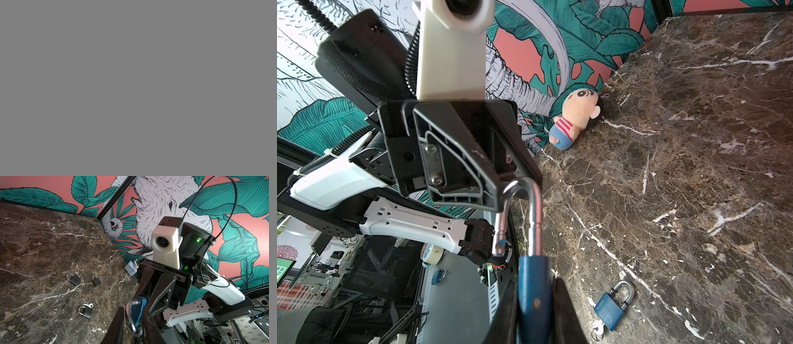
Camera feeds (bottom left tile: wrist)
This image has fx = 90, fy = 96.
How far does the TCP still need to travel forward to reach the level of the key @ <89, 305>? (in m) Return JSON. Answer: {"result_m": 0.193}
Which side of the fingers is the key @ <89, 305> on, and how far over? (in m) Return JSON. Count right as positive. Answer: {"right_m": -0.164}
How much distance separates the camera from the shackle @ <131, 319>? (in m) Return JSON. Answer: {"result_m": 0.084}
